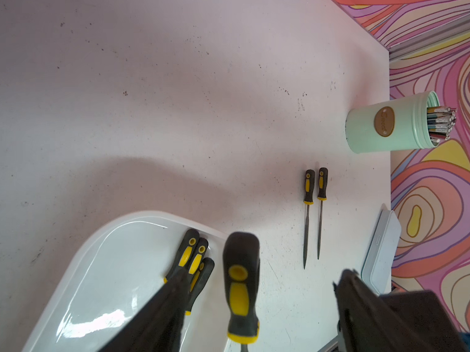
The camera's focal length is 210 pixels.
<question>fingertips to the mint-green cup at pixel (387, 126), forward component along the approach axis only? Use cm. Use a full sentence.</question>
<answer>The along-axis distance from the fingertips to the mint-green cup at pixel (387, 126) works out to 34.2 centimeters.</answer>
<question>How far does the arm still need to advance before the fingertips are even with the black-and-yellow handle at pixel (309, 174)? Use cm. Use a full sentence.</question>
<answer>The forward offset of the black-and-yellow handle at pixel (309, 174) from the gripper's fingertips along the tool axis is 27.2 centimeters.</answer>
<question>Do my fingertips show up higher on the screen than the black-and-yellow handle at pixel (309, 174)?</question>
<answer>No.</answer>
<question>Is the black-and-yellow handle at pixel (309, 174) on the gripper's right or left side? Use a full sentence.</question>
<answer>To line up with the black-and-yellow handle at pixel (309, 174), the gripper must shift right.</answer>
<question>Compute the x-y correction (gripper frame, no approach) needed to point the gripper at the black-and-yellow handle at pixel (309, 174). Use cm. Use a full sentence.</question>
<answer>Aligning the claw with the black-and-yellow handle at pixel (309, 174) in the end effector's frame takes 8.8 centimeters to the right and 10.1 centimeters down.</answer>
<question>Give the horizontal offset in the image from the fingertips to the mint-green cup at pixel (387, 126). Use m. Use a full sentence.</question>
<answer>The lateral move that lines the hand up with the mint-green cup at pixel (387, 126) is 0.253 meters to the right.</answer>
